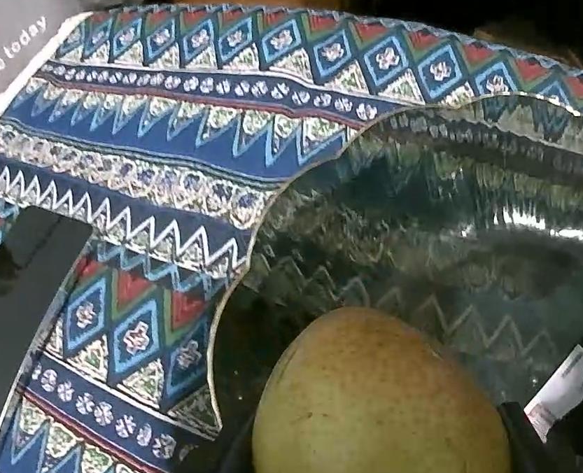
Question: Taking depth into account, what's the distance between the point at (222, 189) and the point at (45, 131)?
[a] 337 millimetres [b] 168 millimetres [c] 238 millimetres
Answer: [b]

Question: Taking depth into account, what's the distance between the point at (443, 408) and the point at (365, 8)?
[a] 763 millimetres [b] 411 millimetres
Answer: [a]

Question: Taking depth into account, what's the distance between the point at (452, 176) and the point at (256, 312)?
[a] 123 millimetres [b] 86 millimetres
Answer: [a]

